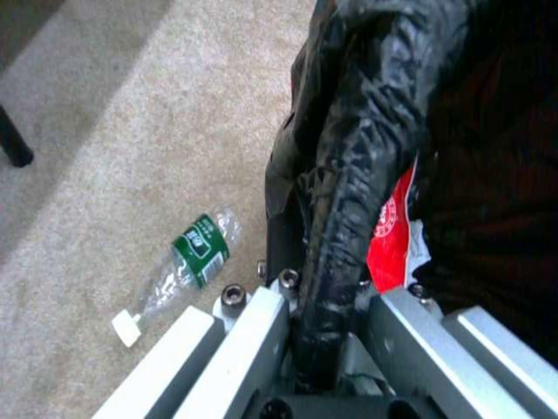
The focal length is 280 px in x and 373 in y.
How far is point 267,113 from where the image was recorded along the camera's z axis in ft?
1.854

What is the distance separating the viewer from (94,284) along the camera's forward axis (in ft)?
1.213

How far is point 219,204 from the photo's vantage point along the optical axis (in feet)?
1.510

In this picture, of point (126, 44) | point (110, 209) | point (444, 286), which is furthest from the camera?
point (126, 44)

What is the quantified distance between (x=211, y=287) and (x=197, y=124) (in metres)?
0.227

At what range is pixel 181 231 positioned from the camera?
42.7cm

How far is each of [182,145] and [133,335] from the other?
24.5 cm

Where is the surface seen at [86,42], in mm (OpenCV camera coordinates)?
(-347, -224, 510)

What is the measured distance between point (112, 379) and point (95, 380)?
0.71 inches

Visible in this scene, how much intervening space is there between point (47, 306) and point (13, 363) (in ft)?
0.169

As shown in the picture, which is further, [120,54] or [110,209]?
[120,54]

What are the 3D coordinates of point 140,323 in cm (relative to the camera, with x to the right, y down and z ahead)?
(-16.4, 10.4, 33.8)

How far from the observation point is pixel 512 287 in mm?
211

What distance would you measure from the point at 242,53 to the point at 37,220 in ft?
1.397

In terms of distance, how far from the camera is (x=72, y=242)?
1.251ft

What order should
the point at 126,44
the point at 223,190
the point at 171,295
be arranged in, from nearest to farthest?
the point at 171,295 < the point at 223,190 < the point at 126,44

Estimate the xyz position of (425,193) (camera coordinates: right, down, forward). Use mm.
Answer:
(140, -10, 270)

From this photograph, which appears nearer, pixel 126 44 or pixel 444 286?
pixel 444 286

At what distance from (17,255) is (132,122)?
211mm

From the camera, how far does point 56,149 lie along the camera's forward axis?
1.389 ft

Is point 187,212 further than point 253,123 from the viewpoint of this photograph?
No

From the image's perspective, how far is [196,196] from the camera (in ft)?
1.494

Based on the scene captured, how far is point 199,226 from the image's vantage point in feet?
1.235
